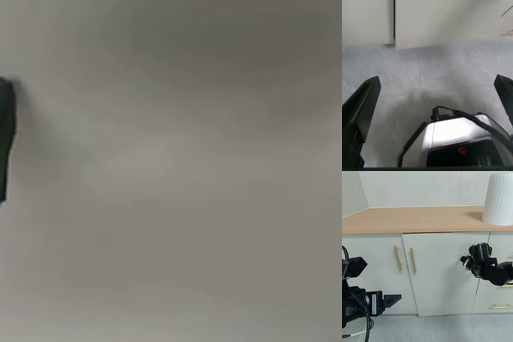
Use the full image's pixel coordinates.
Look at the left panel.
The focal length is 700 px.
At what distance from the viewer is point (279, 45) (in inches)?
5.69

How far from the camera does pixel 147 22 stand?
131 millimetres

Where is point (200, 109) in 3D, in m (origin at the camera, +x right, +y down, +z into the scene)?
(0.007, -0.014, 0.158)

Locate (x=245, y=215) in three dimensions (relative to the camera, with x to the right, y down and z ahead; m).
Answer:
(0.023, 0.014, 0.216)

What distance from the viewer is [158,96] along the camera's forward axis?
150 millimetres

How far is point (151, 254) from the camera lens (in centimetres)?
23.0

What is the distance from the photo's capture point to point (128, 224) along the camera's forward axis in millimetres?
206

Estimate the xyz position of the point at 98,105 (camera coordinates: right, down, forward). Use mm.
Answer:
(-15, -14, 149)

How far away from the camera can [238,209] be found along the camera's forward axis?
21.2 centimetres

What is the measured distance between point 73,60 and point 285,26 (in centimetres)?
4.3

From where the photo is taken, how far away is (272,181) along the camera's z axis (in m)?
0.20

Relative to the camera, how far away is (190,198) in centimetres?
19.8

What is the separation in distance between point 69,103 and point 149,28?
0.03m

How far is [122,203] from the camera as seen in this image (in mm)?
192
